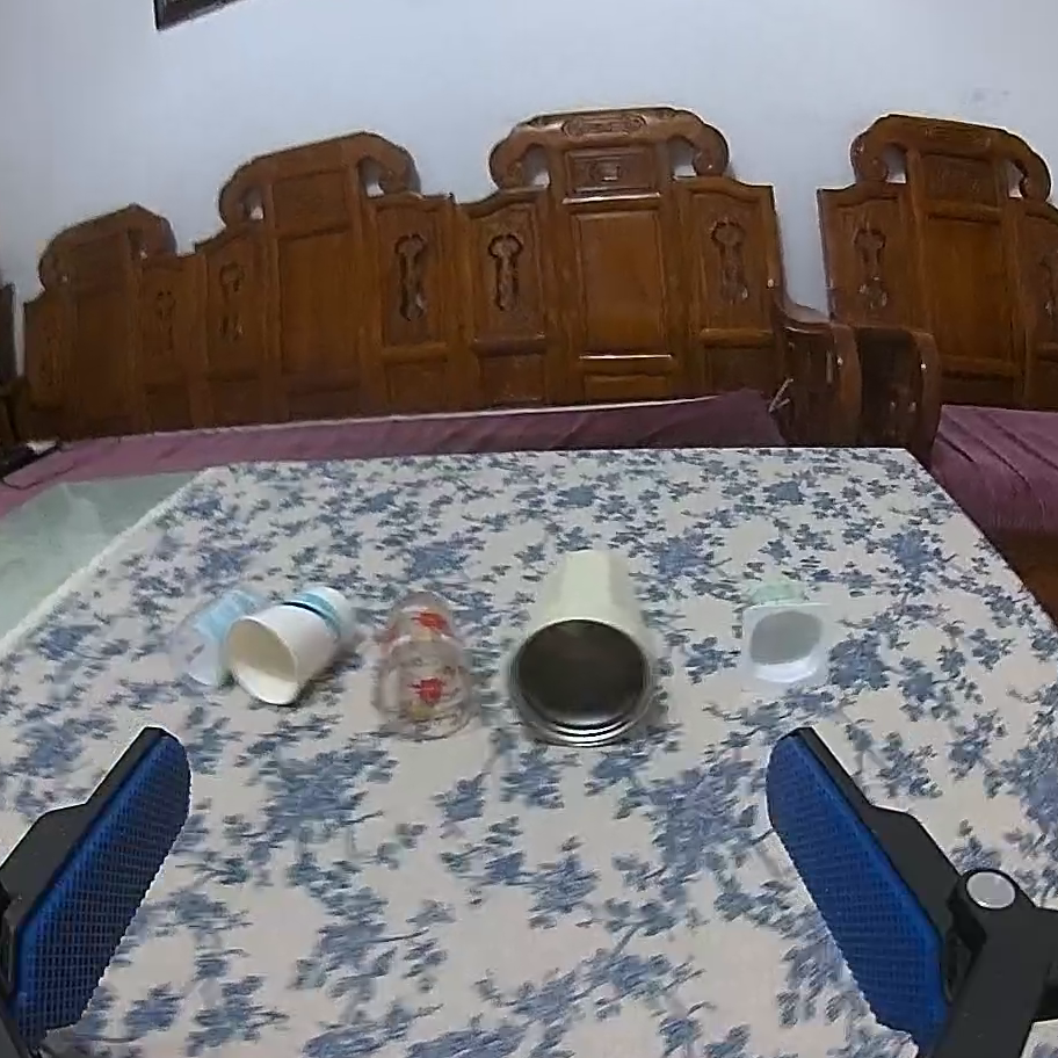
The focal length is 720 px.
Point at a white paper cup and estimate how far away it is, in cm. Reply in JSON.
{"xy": [279, 649], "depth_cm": 48.6}
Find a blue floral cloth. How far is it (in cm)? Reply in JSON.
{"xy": [484, 973], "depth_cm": 29.3}
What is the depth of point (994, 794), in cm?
32.3
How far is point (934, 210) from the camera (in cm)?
120.6
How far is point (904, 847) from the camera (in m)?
0.08
